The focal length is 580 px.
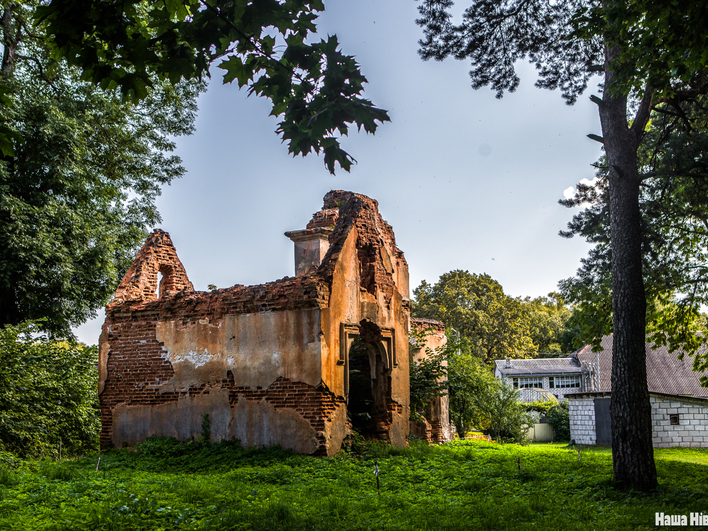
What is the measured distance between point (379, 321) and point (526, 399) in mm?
33884

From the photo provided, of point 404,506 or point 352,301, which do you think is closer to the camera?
point 404,506

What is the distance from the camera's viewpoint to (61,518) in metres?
6.64

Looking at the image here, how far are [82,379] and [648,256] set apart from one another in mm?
15693

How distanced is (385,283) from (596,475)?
6112 mm

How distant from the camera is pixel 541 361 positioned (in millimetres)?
47438

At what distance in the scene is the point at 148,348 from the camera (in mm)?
14107

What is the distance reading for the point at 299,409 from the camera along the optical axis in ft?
38.6

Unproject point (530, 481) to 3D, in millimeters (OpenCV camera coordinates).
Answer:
(3060, 3760, 10190)

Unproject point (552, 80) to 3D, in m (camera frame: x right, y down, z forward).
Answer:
(4.23, -3.94, 12.51)

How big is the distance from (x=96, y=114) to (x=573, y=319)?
57.7ft

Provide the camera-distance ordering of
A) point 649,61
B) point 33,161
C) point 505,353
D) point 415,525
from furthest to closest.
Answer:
point 505,353 > point 33,161 > point 649,61 > point 415,525

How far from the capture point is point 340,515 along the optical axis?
24.2ft

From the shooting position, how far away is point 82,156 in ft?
67.2

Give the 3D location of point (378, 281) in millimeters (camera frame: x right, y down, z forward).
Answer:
(593, 384, 14013)

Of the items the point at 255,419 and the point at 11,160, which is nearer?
the point at 255,419

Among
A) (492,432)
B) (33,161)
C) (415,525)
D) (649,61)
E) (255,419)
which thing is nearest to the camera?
(415,525)

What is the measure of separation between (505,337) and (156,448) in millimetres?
34543

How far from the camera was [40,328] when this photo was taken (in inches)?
718

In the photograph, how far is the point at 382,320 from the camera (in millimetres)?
13952

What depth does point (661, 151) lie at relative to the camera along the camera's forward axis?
44.9 feet

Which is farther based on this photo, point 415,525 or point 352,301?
point 352,301

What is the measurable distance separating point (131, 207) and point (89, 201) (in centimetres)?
206
